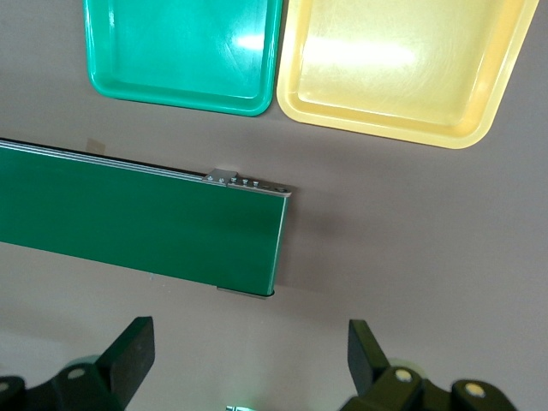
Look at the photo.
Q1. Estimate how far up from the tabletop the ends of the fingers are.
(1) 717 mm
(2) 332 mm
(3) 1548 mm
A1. 2

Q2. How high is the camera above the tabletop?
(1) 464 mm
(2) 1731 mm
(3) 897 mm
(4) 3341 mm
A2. 1

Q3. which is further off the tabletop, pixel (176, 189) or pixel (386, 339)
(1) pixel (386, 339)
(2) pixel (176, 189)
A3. 2

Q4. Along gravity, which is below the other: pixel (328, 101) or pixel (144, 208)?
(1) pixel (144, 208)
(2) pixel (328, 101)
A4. 2

